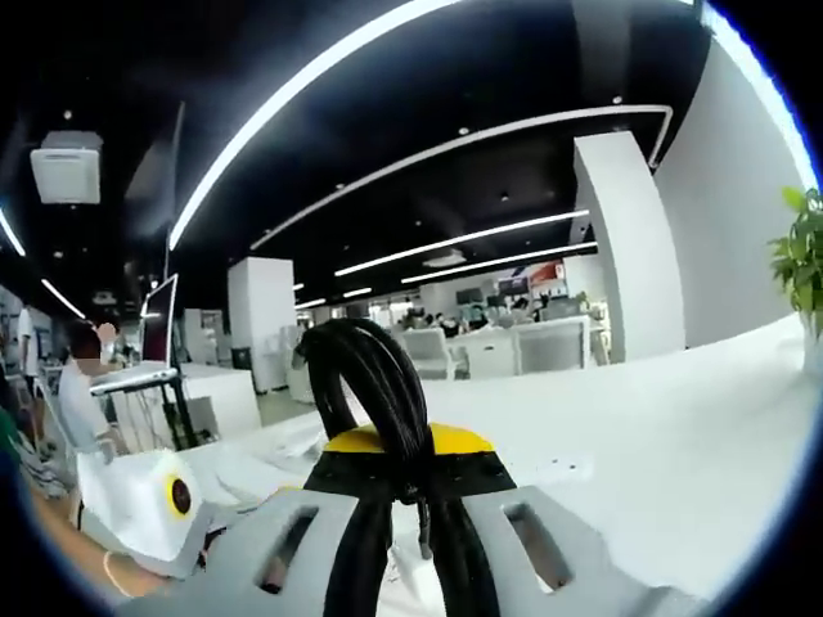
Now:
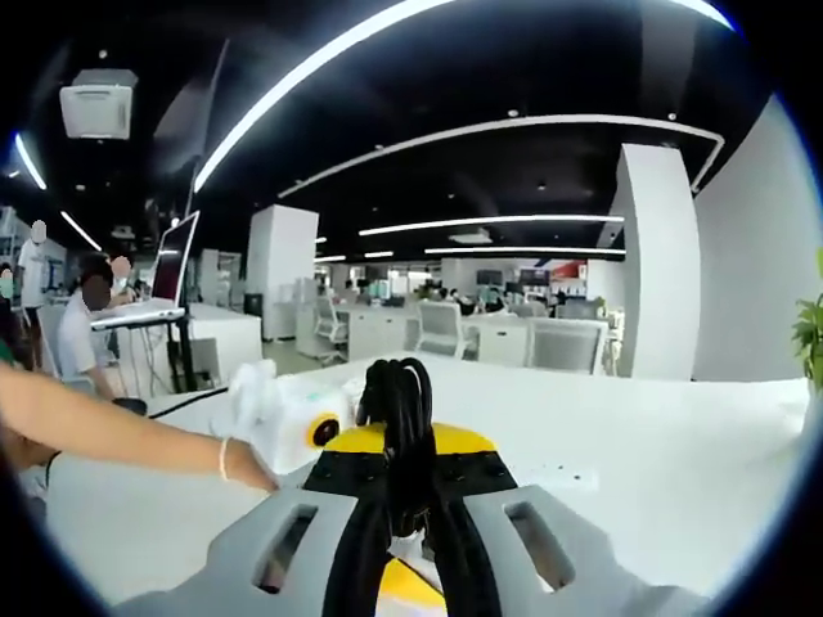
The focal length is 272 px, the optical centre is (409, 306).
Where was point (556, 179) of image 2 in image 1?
[517, 187]
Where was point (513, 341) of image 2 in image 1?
[501, 353]
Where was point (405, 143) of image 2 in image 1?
[366, 178]
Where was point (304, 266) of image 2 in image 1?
[286, 314]
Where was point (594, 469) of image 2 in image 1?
[589, 458]
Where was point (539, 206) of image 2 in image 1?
[506, 216]
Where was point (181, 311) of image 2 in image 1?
[174, 371]
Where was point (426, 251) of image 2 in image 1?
[403, 281]
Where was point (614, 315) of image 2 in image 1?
[598, 306]
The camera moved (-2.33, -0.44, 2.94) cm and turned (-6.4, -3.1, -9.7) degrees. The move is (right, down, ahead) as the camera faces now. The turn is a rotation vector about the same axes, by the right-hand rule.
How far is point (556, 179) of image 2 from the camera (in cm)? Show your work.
In image 1: (517, 187)
Lens distortion: too large to triangulate
Estimated depth ≈ 293.2 cm
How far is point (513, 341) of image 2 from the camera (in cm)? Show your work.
In image 1: (501, 353)
Lens distortion: small
With the camera's turn undone = (501, 353) rotated by (6.4, 3.1, 9.7) degrees = (509, 339)
Shift in x = 509 - 513 = -4 px, too small to triangulate
Estimated depth ≈ 207.4 cm
